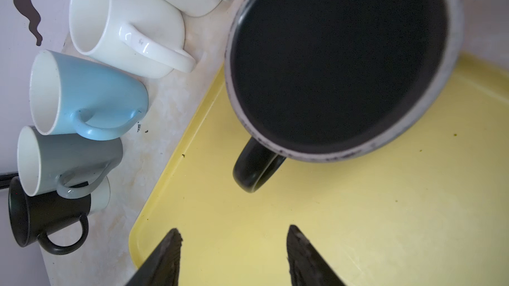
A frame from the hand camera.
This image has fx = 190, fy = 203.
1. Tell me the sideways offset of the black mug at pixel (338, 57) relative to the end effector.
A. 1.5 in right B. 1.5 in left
A. 1.5 in right
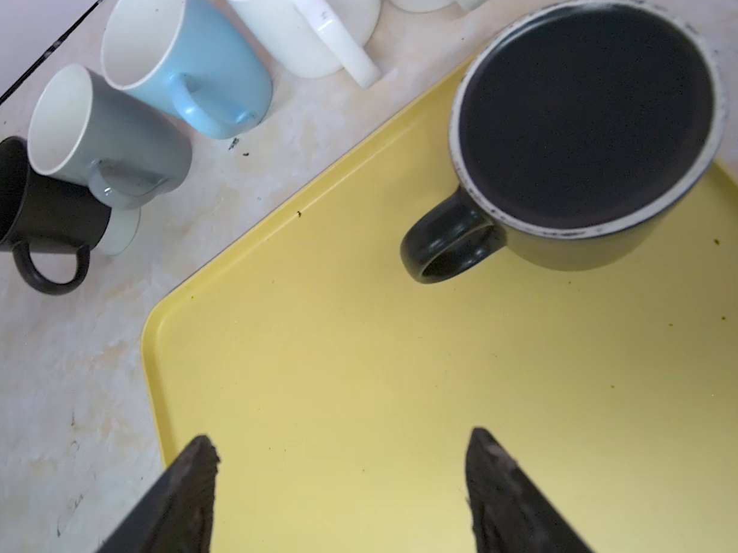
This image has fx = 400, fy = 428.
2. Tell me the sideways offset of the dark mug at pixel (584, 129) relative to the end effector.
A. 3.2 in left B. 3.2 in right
B. 3.2 in right
